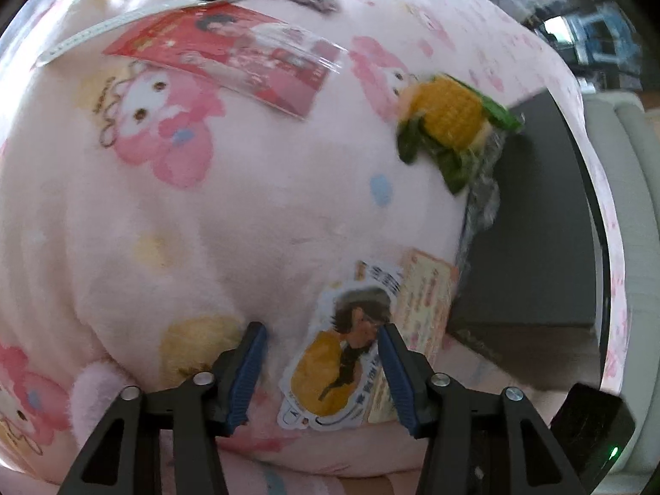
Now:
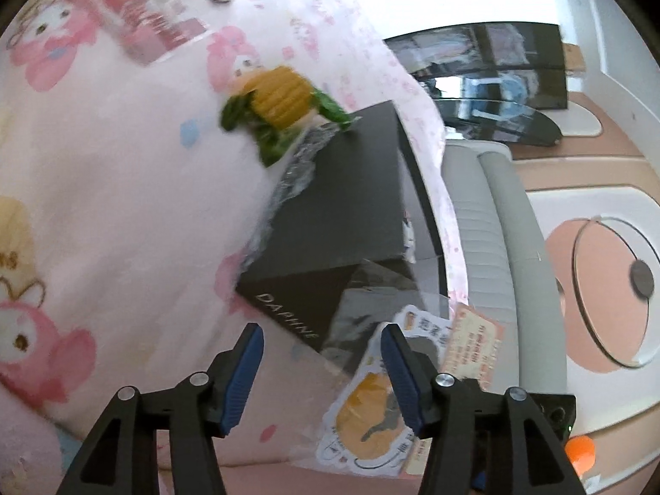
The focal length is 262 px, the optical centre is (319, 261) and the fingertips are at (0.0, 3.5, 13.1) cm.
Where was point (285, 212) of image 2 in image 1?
[481, 247]
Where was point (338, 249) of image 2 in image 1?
[538, 298]
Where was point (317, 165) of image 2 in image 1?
[499, 183]
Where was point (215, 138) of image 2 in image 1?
[404, 181]
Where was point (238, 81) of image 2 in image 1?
[401, 101]
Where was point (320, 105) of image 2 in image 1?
[490, 116]
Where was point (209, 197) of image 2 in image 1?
[412, 253]
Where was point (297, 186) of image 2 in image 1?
[487, 214]
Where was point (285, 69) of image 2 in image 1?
[445, 82]
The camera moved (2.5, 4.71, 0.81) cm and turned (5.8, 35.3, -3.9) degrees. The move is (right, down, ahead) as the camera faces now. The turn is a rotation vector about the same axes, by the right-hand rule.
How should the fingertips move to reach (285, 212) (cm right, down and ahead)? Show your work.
Same point in image 1: (481, 247)
Lens distortion: large, but it mostly cancels out here
Corrected for the turn = (481, 247) rotated by (-5.8, -35.3, 3.9) degrees = (302, 279)
Parallax in y = 279 - 212 = 67 px
Pixels from centre = 279 - 261 = 18 px
Depth = (focal length * move down - pixels from centre * move ahead) / parallax = (262 * 4.71 - 18 * 0.81) / 67 = (1234.02 - 14.58) / 67 = 1219.44 / 67 = 18.2 cm
Right of the camera: about -2.5 cm
Down from the camera: about -3.5 cm
Offset = (right, down, depth) - fingertips = (-2.5, -3.5, 18.2) - (0.0, 3.5, 13.1) = (-2.5, -7.0, 5.1) cm
Would the fingertips close on that exact spot? no
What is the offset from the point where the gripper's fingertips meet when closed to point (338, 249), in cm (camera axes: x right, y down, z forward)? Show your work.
Same point in image 1: (538, 298)
Lens distortion: too large to triangulate
Estimated depth: about 13.6 cm
Right of the camera = (x - centre x) * depth / focal length = (338 - 319) * 13.6 / 262 = 1.0 cm
Down from the camera = (y - centre y) * depth / focal length = (249 - 261) * 13.6 / 262 = -0.6 cm
Offset = (right, down, depth) - fingertips = (1.0, -0.6, 13.6) - (0.0, 3.5, 13.1) = (1.0, -4.1, 0.5) cm
Would the fingertips close on that exact spot? no
